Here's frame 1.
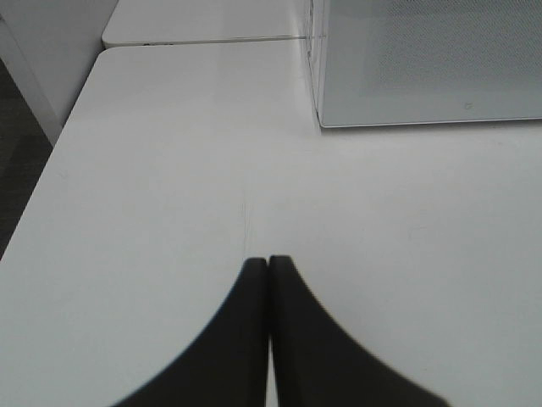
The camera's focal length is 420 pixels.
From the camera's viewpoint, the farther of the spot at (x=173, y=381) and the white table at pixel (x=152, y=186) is the white table at pixel (x=152, y=186).
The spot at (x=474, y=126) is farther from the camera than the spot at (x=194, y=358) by 17.7 inches.
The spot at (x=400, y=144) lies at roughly 20.0 inches from the camera.
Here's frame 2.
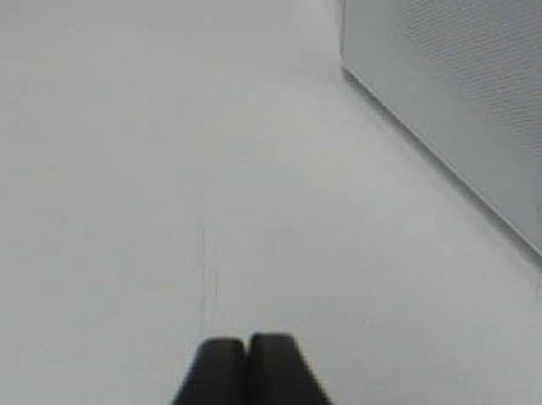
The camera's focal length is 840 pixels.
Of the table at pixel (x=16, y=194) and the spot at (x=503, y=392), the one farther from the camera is the table at pixel (x=16, y=194).
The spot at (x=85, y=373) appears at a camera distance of 15.8 inches.
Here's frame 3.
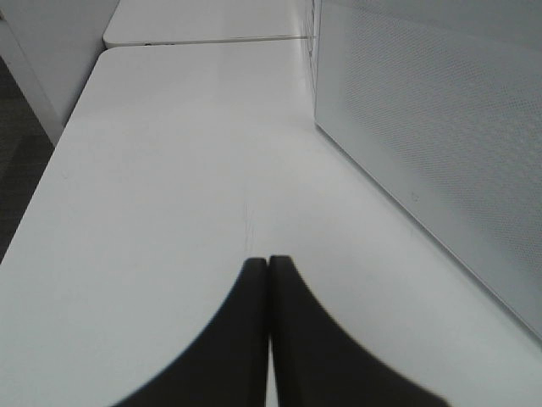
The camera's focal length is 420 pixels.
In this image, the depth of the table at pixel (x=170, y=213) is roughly 17.9 inches.
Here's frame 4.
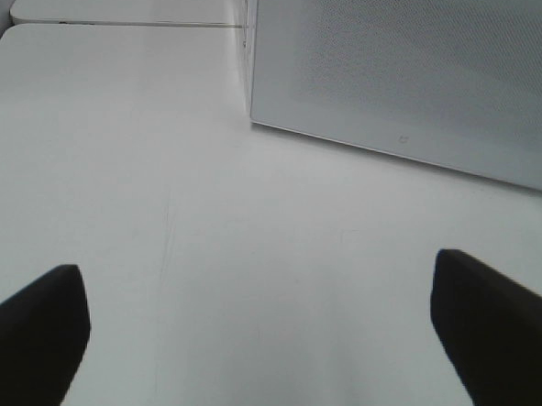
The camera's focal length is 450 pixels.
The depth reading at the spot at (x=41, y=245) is 16.3 inches.
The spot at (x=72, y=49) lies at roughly 24.4 inches from the camera.
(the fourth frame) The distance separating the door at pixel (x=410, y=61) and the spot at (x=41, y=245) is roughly 14.8 inches.
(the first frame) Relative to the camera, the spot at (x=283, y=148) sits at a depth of 20.3 inches.
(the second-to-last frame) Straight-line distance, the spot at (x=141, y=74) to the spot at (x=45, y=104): 5.9 inches.
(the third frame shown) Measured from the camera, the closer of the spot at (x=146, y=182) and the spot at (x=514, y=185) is the spot at (x=514, y=185).
